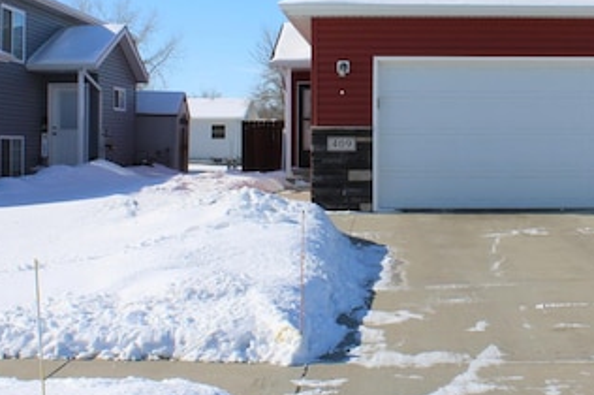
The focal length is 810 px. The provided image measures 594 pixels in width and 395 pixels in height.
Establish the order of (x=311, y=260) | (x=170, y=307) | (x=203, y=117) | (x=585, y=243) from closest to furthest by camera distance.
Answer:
(x=170, y=307) → (x=311, y=260) → (x=585, y=243) → (x=203, y=117)

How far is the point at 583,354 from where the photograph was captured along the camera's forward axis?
5.74 metres

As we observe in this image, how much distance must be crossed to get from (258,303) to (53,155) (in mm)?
17924

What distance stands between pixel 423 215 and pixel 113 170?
11.1 m

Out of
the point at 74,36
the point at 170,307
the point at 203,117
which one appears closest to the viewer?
the point at 170,307

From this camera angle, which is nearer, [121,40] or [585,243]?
[585,243]

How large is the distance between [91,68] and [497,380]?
18.4 metres

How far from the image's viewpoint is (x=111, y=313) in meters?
6.39

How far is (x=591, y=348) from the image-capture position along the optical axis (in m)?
5.86

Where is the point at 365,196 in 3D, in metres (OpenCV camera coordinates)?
(1.03, -0.01, 12.19)

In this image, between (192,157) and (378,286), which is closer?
(378,286)

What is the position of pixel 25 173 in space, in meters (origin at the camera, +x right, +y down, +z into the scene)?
(-6.86, -0.65, 22.01)

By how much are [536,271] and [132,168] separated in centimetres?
1783

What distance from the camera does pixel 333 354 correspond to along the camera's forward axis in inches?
235

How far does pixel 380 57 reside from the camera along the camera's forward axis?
11992 mm

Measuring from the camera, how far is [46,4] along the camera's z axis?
22662mm

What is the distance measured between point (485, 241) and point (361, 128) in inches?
124

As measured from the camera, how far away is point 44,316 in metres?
6.39

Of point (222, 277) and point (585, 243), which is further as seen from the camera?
point (585, 243)

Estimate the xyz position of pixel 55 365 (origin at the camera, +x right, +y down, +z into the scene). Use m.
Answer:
(-1.57, 1.10, 5.78)

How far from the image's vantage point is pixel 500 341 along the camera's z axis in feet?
20.0

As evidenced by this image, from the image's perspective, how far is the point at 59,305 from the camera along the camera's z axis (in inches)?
258

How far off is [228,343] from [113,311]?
0.99 m
